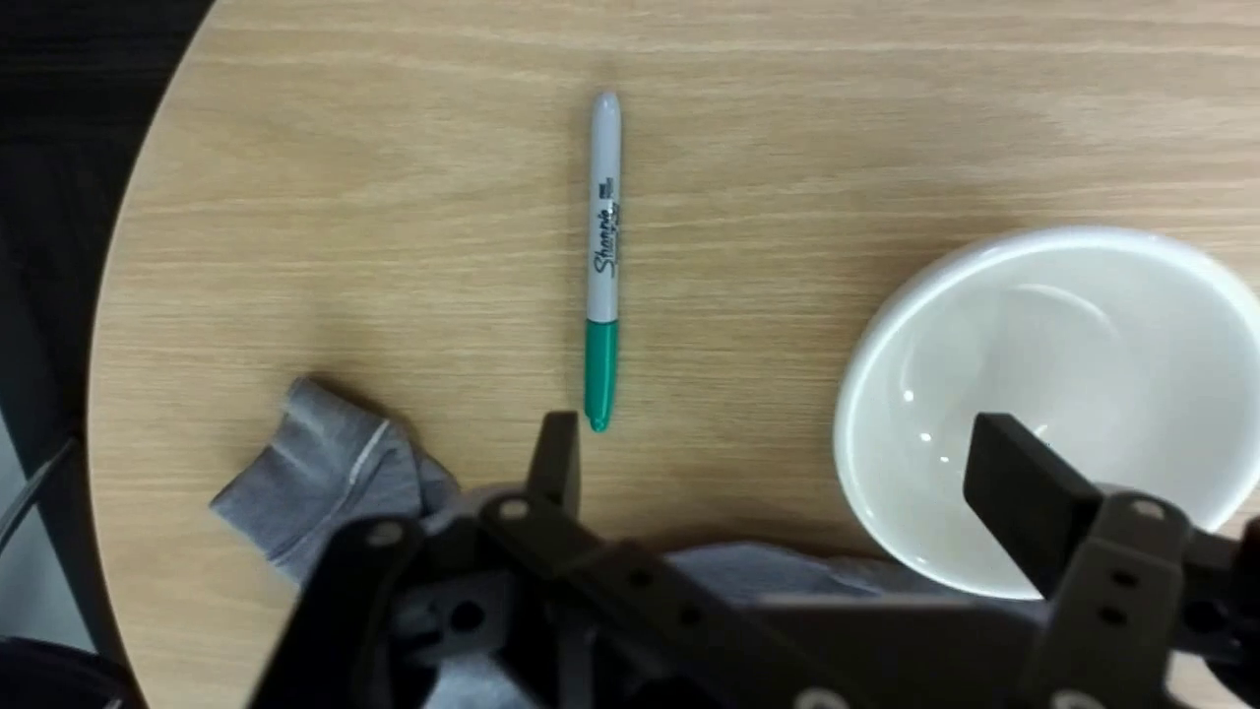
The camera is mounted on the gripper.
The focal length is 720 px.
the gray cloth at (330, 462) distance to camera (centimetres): 31.4
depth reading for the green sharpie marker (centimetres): 28.0
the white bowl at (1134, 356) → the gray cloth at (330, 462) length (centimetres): 32.5
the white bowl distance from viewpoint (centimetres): 26.9
